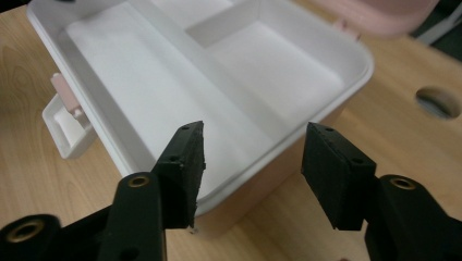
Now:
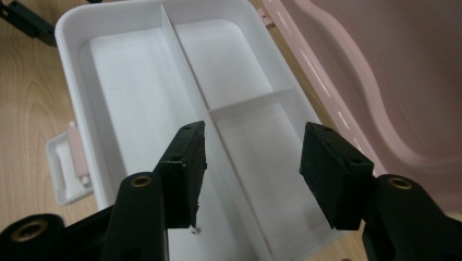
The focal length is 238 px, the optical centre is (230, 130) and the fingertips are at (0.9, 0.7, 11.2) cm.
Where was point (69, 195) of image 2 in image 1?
[71, 146]
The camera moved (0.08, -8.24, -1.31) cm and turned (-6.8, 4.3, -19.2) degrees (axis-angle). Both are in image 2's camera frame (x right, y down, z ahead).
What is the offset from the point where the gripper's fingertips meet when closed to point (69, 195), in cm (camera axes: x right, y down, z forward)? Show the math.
Match in image 1: (71, 146)
Lens distortion: small
Corrected for the turn = (71, 146) rotated by (6.8, -4.3, 19.2) degrees = (51, 58)
Parallax in y = 58 - 195 = -137 px
Pixels from centre = 58 - 130 = -72 px
Depth = (focal length * move down - pixels from centre * move ahead) / parallax = (238 * (-8.24) - (-72) * (-1.31)) / (-137) = (-1961.12 - 94.32) / (-137) = -2055.44 / (-137) = 15.0 cm
Right of the camera ≈ -10.3 cm
Down from the camera ≈ 4.2 cm
From the fingertips = (right, down, depth) - fingertips = (-10.3, 4.2, 15.0) - (0.9, 0.7, 11.2) = (-11.2, 3.5, 3.8) cm
Would the fingertips close on that exact spot? no
